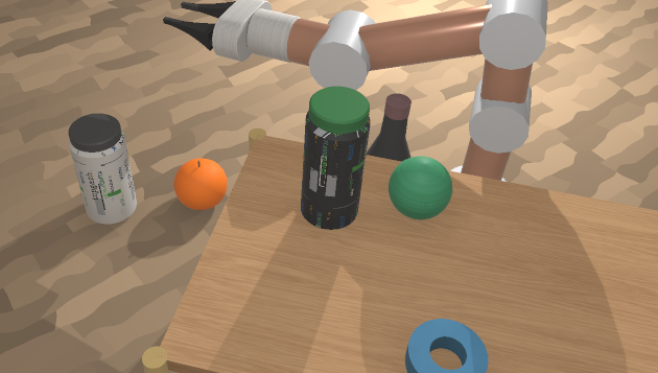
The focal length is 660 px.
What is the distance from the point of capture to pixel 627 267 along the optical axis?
68.3 centimetres

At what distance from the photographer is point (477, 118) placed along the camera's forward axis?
84.4 cm

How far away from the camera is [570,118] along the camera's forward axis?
116.2 cm

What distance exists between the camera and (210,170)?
911 millimetres

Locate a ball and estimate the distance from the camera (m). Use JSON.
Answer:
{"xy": [420, 187], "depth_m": 0.664}

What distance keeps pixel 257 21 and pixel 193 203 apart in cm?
26.3

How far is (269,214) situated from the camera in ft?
2.297

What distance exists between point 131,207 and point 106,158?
108mm

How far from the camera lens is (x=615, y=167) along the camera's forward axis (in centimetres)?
107.6

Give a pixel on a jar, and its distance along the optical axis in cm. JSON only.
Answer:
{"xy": [102, 167], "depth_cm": 83.7}

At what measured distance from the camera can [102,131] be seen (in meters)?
0.830

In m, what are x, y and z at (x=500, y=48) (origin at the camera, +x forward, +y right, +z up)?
(0.769, 0.200, 0.161)

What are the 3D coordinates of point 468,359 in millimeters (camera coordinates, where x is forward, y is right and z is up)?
(572, 119, -148)

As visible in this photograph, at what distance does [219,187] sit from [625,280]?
20.41 inches

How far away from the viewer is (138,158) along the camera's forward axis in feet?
3.330
